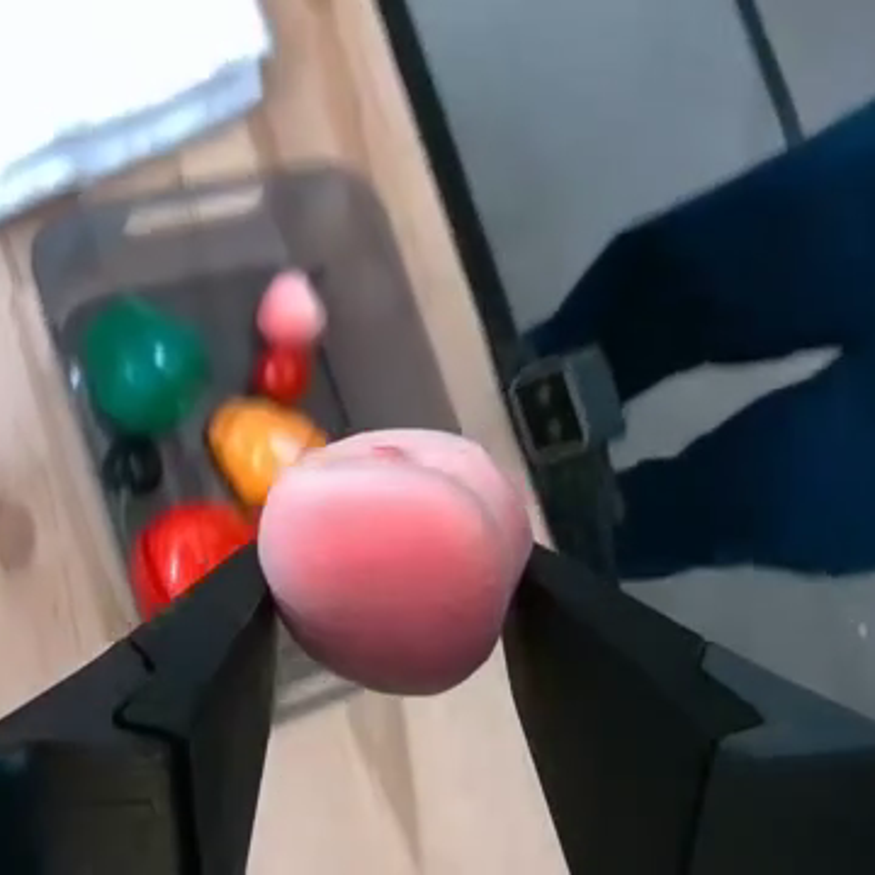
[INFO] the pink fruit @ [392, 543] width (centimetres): 2.8
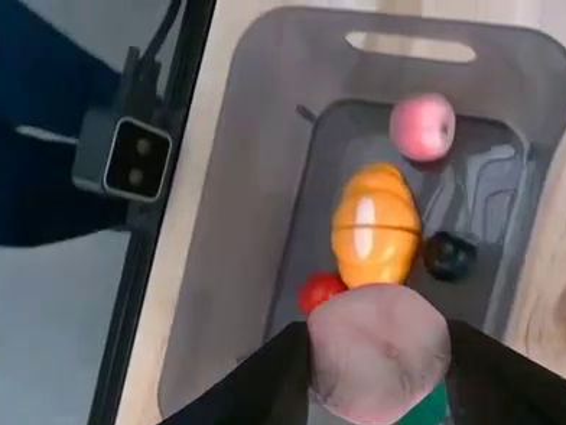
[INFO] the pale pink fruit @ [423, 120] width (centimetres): 3.1
